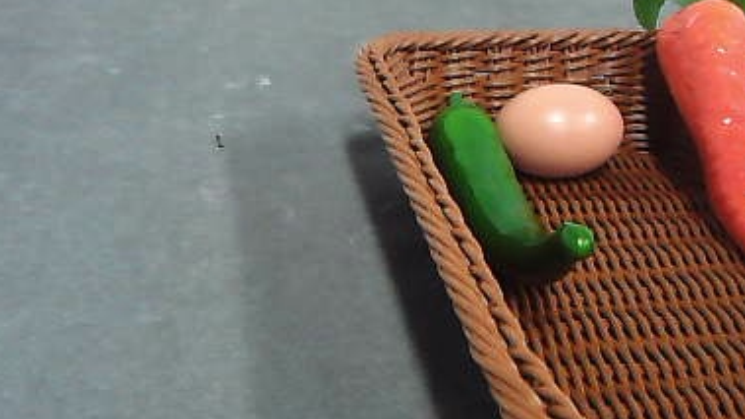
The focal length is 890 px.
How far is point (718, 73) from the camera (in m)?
0.405
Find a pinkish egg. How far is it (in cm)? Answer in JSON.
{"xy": [559, 126], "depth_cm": 41.1}
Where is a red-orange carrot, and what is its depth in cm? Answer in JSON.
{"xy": [702, 38], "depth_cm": 41.2}
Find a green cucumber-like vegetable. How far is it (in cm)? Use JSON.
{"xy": [466, 146], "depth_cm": 39.1}
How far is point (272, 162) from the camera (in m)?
0.464
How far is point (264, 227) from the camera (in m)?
0.411
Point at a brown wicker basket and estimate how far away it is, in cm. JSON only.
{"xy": [702, 406], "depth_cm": 30.3}
